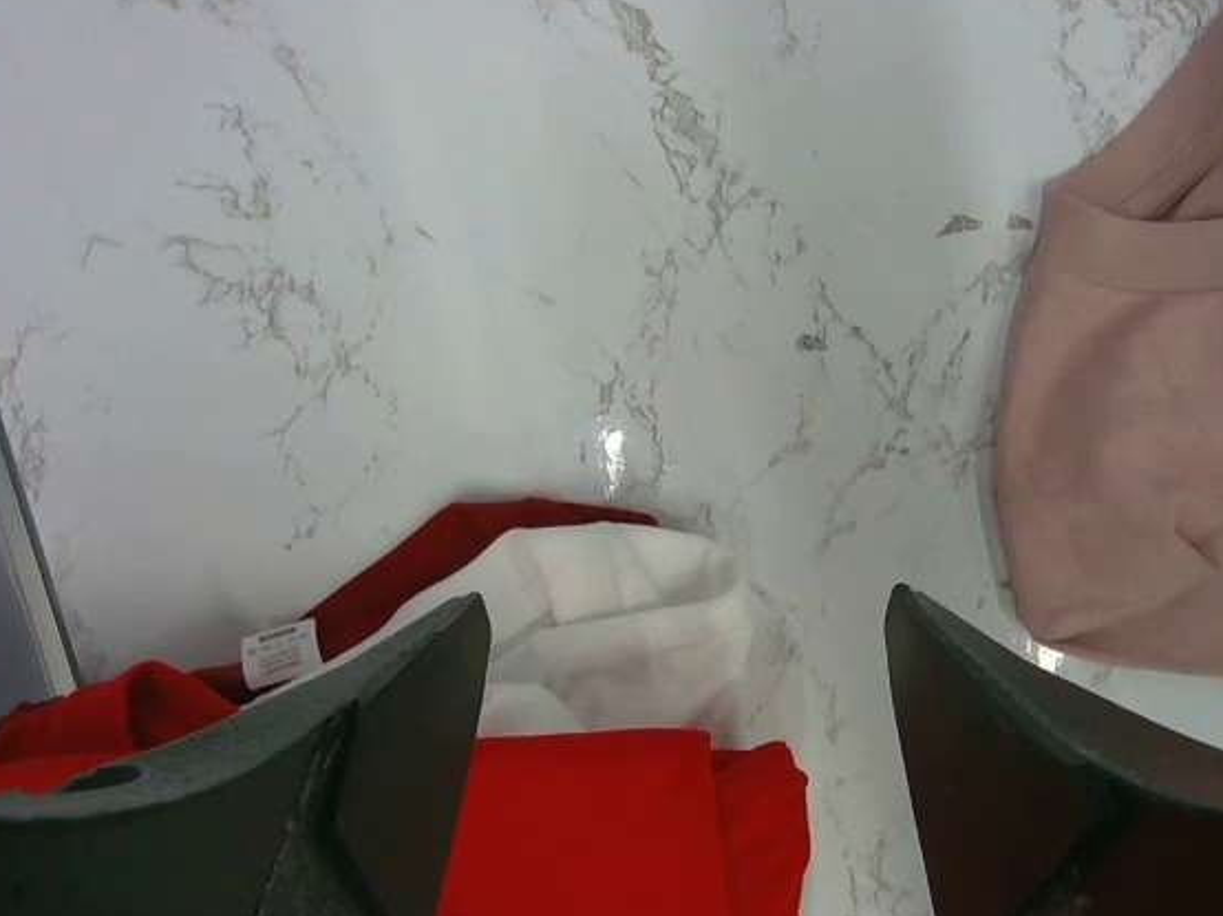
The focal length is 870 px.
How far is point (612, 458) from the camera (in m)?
0.304
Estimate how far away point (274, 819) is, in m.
0.074
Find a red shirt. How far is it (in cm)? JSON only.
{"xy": [570, 901], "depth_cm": 22.7}
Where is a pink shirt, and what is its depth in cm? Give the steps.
Pixel: (1188, 460)
Opposite edges: (1189, 56), (1189, 672)
Size in the image = 672 - 56 = 616 px
Physical size ≈ 20.9 cm
Depth = focal length * physical size / size in the image = 870 * 20.9 / 616 = 29.5 cm
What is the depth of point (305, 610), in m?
0.316
